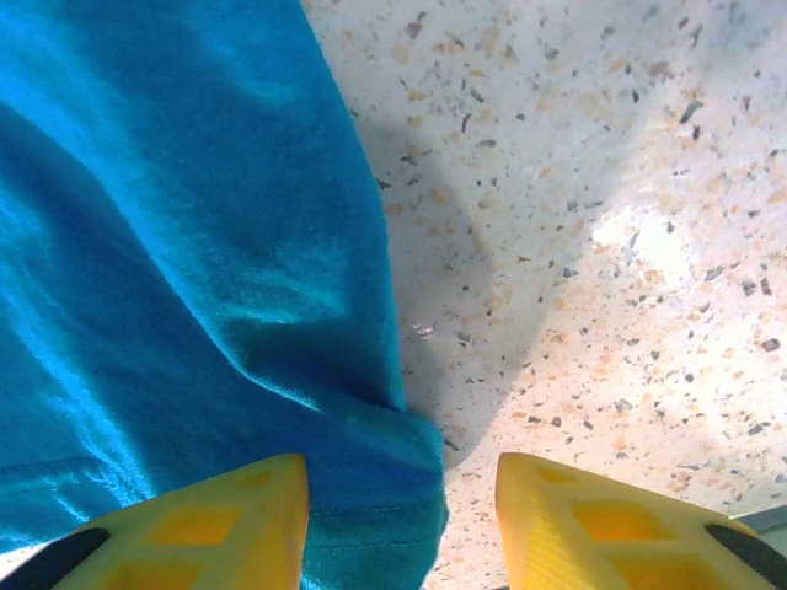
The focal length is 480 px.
Input: By how much should the gripper move forward to bring its tips level with the blue cloth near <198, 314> in cm?
Output: 1.5cm
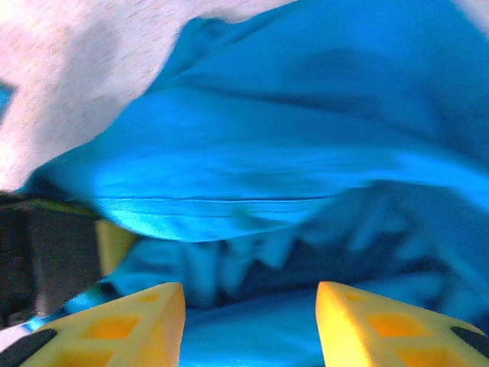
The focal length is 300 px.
Input: By how much should the gripper move forward to bring its tips level with the blue cloth near <302, 147>?
[a] 2.5cm
[b] 5.3cm
[c] 3.6cm
[d] 7.7cm
Output: d
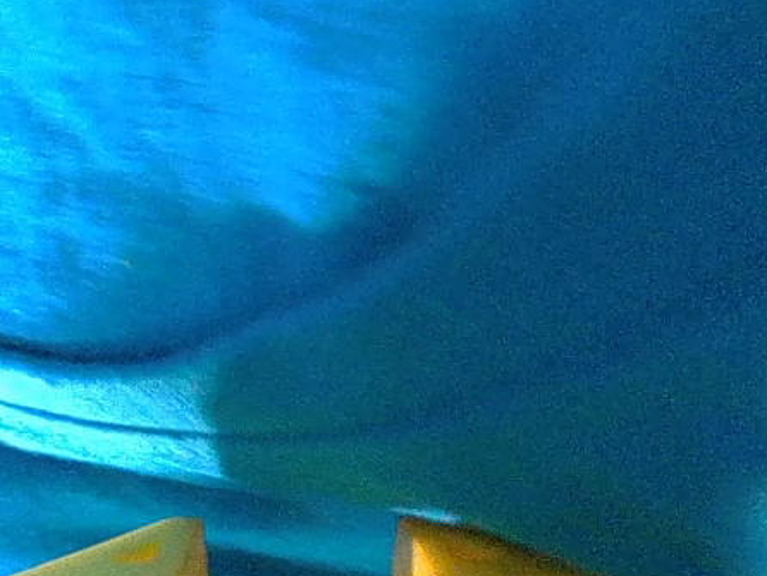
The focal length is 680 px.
Input: By how much should the gripper move forward to bring its tips level with the blue cloth near <355, 208> in cm?
Output: 0.8cm
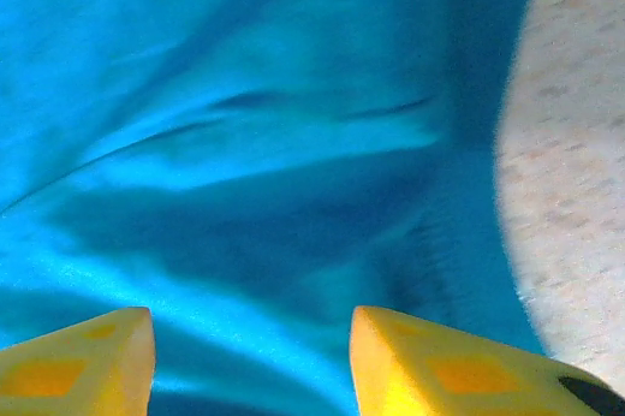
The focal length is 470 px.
Input: By how much should the gripper move forward to bring its tips level with the blue cloth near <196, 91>?
[a] 5.9cm
[b] 1.9cm
[c] 2.8cm
[d] 4.0cm
Output: a
